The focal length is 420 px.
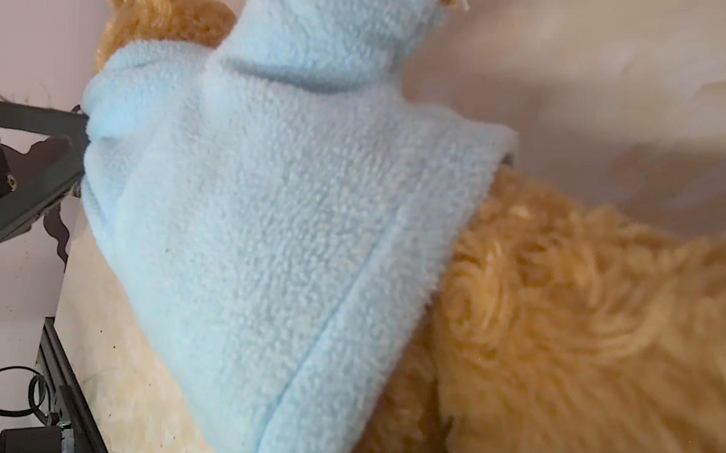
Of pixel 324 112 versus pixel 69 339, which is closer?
pixel 324 112

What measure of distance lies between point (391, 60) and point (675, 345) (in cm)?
7.2

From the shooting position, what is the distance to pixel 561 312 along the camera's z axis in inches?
2.71

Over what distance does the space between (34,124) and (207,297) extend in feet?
0.448

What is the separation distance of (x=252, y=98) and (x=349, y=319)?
5.2cm

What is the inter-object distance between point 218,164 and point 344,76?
0.034 m

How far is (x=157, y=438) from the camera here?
0.891ft

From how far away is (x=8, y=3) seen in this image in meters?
0.538

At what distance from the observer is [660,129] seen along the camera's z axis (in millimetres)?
118

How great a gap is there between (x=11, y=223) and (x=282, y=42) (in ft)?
0.494

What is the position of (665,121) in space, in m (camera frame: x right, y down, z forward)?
(0.073, -0.024, 0.117)

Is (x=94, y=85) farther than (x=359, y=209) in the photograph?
Yes

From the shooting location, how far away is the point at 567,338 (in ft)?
0.221

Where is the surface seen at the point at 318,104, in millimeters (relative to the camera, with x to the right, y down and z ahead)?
(-10, -24, 91)

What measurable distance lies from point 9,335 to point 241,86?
0.739m

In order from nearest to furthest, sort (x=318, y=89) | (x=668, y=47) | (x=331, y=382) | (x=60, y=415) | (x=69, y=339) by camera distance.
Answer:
(x=331, y=382), (x=318, y=89), (x=668, y=47), (x=60, y=415), (x=69, y=339)

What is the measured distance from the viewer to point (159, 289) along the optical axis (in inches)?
3.67

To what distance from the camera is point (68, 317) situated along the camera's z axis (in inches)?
19.65

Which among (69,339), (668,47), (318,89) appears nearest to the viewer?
(318,89)

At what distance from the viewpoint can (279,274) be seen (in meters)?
0.078

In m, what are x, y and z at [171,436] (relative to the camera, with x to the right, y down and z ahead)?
(-0.131, 0.135, 0.259)

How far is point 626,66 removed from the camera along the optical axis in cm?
12.6
